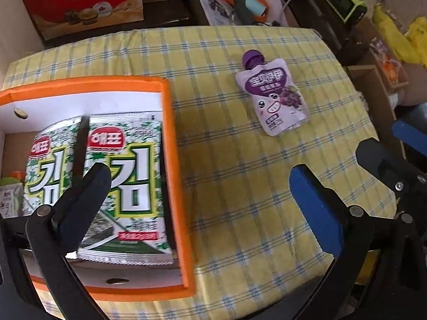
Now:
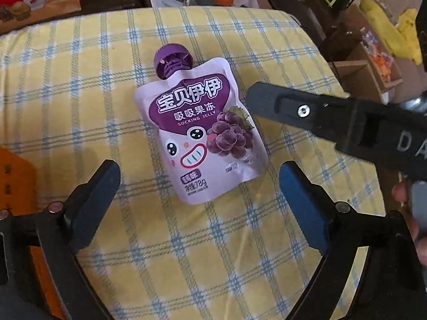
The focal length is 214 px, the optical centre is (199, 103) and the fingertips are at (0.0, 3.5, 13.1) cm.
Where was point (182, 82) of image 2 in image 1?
[262, 71]
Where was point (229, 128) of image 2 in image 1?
[289, 94]
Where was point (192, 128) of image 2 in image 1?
[271, 94]
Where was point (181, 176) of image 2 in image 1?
[267, 118]
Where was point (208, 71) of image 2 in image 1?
[274, 65]
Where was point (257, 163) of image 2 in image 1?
[305, 112]
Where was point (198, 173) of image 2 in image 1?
[277, 115]
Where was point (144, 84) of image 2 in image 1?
[239, 72]
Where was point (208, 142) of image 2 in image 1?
[280, 100]
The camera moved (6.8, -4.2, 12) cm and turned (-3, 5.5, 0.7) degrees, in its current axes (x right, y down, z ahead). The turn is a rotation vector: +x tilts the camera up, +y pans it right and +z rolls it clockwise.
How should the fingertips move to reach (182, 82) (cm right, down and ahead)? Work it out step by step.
Same point in image 1: (262, 71)
Lens distortion: small
With the camera's turn undone = (262, 71) rotated by (3, -5.5, -0.7) degrees = (240, 60)
Shift in x = 240 − 182 = 58 px
Pixels from centre = 240 − 199 = 41 px
Depth = (focal length × move right − pixels from centre × move ahead) / shift = (214 × 6.8 − 41 × 12) / 58 = (1455.2 − 492) / 58 = 963.2 / 58 = 16.6 cm
Right of the camera = (x − centre x) × depth / focal length = (182 − 199) × 16.6 / 214 = -1.3 cm
Down from the camera = (y − centre y) × depth / focal length = (82 − 103) × 16.6 / 214 = -1.6 cm
Offset = (right, down, depth) − fingertips = (-1.3, -1.6, 16.6) − (0.0, 3.5, 13.1) = (-1.3, -5.1, 3.5) cm
Between the fingers? no
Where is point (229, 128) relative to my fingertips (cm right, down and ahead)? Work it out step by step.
Same point in image 1: (289, 94)
Lens distortion: small
With the camera's turn undone = (289, 94) rotated by (3, -5.5, -0.7) degrees = (266, 82)
Shift in y = 82 − 128 = -46 px
Pixels from centre = 82 − 103 = -21 px
Depth = (focal length × move down − pixels from centre × move ahead) / shift = (214 × (-4.2) − (-21) × 12) / (-46) = (-898.8 − (-252)) / (-46) = -646.8 / (-46) = 14.1 cm
Right of the camera = (x − centre x) × depth / focal length = (229 − 199) × 14.1 / 214 = 2.0 cm
Down from the camera = (y − centre y) × depth / focal length = (128 − 103) × 14.1 / 214 = 1.6 cm
Offset = (right, down, depth) − fingertips = (2.0, 1.6, 14.1) − (0.0, 3.5, 13.1) = (2.0, -1.9, 1.0) cm
Between the fingers? maybe
